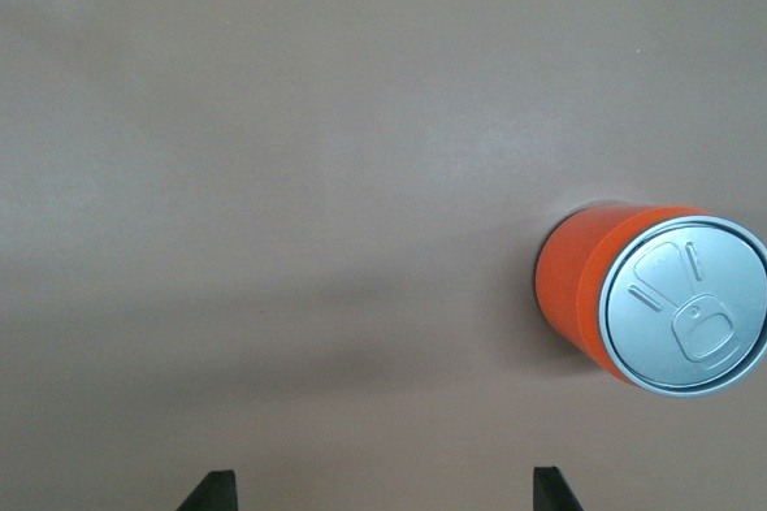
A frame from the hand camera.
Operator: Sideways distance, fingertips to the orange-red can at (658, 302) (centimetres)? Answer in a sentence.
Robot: The side-to-side move that centers the gripper on the orange-red can at (658, 302) is 22.6 centimeters right.
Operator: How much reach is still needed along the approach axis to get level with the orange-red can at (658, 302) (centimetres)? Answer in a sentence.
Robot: Projected onto the approach axis, the distance from the fingertips to the orange-red can at (658, 302) comes to 28.3 centimeters.
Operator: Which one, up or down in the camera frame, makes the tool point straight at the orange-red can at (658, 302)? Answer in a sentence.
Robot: To point right at the orange-red can at (658, 302), the image-frame shift for the gripper is up.
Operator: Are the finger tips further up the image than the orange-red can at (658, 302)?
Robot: No.
